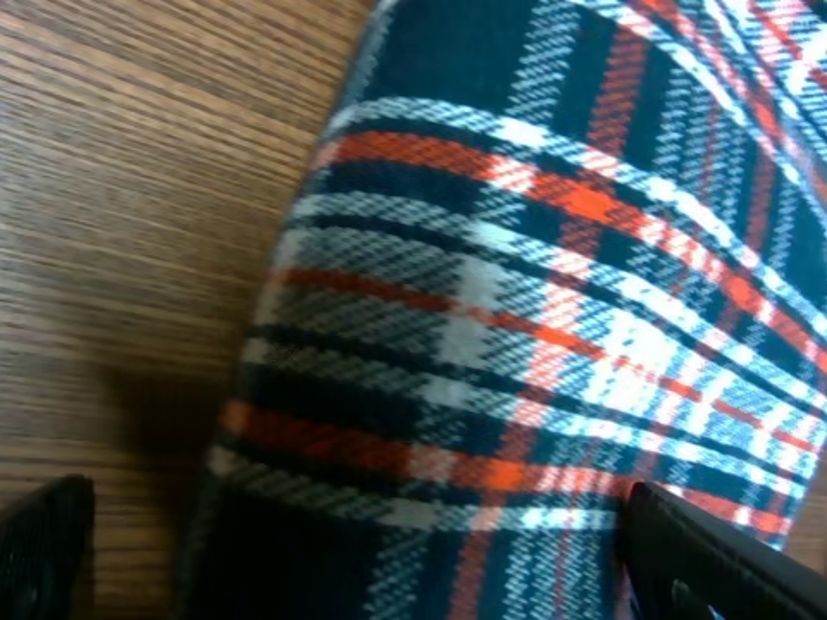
Q: Give the up/down error between the gripper's forward axis and the folded plaid cloth seen at <562, 259>, measured in the wrist camera view. In centimetres, please. No need to be exact. Leave out the unit. Positive means up.
A: 4
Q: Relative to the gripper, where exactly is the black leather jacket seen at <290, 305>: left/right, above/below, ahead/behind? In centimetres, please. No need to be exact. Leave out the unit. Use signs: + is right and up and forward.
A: Not in frame.
